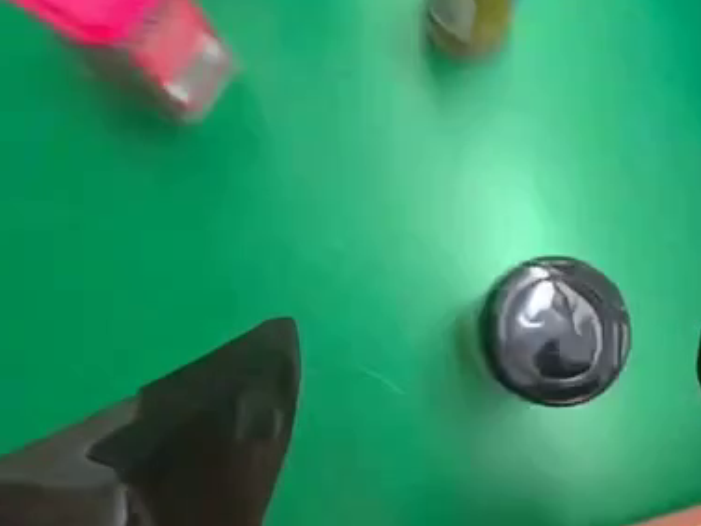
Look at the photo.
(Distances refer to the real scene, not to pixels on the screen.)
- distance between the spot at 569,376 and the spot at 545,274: 30 mm.
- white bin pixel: No white bin in this image.
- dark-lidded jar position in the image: 555,331
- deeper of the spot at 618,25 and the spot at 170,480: The spot at 618,25.
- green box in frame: False.
